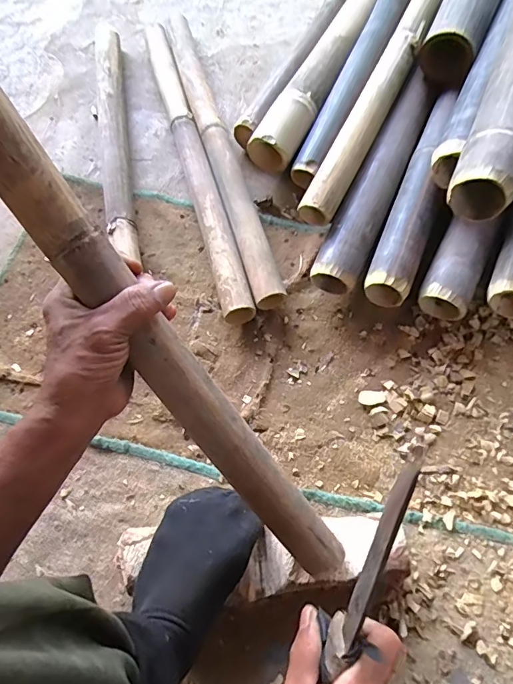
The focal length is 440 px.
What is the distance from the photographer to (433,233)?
621 millimetres

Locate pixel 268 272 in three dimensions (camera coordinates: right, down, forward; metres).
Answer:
(0.018, -0.100, 0.634)

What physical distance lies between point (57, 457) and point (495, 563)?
501mm

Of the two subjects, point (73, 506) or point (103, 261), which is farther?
point (73, 506)

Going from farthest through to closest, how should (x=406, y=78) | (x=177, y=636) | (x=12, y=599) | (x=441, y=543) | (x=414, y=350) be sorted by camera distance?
1. (x=406, y=78)
2. (x=414, y=350)
3. (x=441, y=543)
4. (x=177, y=636)
5. (x=12, y=599)

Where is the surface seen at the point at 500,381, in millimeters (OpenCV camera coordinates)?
(331, 53, 595)

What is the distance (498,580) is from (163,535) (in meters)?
0.389

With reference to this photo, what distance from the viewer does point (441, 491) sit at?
0.554 m

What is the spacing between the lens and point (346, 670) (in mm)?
302

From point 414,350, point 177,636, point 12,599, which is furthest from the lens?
point 414,350

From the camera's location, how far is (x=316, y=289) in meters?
0.664

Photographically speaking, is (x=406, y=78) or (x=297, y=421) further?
(x=406, y=78)

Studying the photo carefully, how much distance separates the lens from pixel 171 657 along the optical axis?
0.384 meters

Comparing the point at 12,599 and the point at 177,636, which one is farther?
the point at 177,636

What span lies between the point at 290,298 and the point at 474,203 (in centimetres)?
27.7

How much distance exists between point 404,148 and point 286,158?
0.181 metres

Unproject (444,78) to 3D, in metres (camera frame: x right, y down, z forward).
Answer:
(0.294, -0.413, 0.689)

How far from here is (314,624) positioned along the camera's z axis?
0.342 metres

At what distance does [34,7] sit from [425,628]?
4.367 ft

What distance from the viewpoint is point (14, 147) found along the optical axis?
0.302 metres

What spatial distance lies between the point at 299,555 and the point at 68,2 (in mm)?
1176

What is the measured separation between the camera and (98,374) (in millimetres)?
322

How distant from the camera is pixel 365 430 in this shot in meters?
0.590
